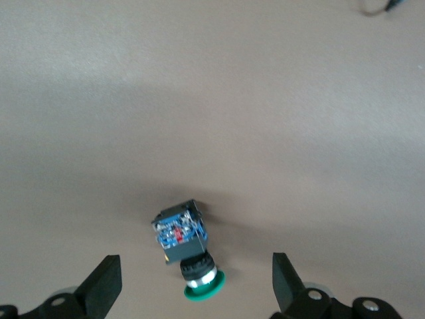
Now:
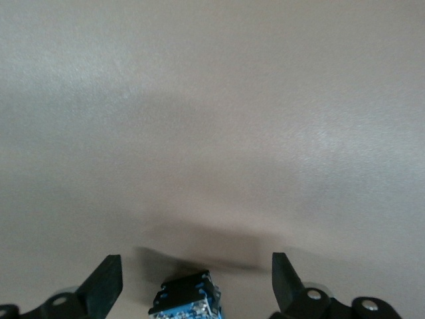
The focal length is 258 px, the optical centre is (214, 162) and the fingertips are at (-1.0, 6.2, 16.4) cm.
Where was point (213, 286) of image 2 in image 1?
[196, 209]
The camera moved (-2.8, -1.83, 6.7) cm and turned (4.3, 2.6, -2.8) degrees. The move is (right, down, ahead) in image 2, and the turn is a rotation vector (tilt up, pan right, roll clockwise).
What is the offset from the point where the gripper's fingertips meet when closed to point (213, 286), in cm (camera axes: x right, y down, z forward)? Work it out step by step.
In image 1: (196, 209)
Lens distortion: small
Without the rotation = (196, 209) rotated by (-4.3, -2.6, 2.8) degrees = (181, 228)
Shift in y = 228 − 286 = -58 px
Pixels from centre = 228 − 162 = 66 px
Depth = (focal length × move down − pixels from centre × move ahead) ÷ shift = (258 × (-1.83) − 66 × 6.7) ÷ (-58) = (-472.14 − 442.2) ÷ (-58) = -914.34 ÷ (-58) = 15.8 cm
Right of the camera = (x − centre x) × depth ÷ focal length = (213 − 214) × 15.8 ÷ 258 = -0.1 cm
Down from the camera = (y − centre y) × depth ÷ focal length = (286 − 162) × 15.8 ÷ 258 = 7.6 cm
Offset = (right, down, depth) − fingertips = (-0.1, 7.6, 15.8) − (-1.0, 6.2, 16.4) = (0.9, 1.4, -0.6) cm
Is that point where the fingertips would close? maybe
